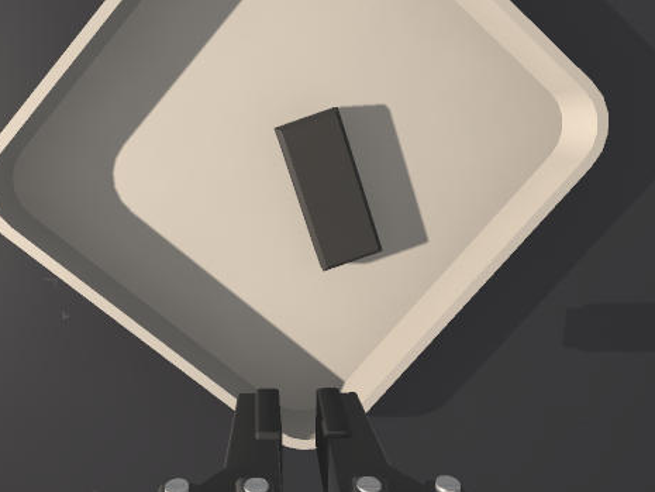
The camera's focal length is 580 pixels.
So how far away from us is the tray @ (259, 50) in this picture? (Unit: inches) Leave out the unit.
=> 7.6
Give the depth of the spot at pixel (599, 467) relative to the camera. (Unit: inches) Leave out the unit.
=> 10.0
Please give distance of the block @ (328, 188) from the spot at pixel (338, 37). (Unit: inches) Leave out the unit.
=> 2.0
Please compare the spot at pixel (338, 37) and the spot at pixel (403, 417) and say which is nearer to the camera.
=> spot at pixel (338, 37)
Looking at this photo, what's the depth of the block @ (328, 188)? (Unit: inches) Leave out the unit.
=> 7.7
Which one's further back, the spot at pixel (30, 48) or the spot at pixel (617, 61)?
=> spot at pixel (617, 61)
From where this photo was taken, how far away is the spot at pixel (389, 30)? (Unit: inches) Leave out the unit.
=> 7.8
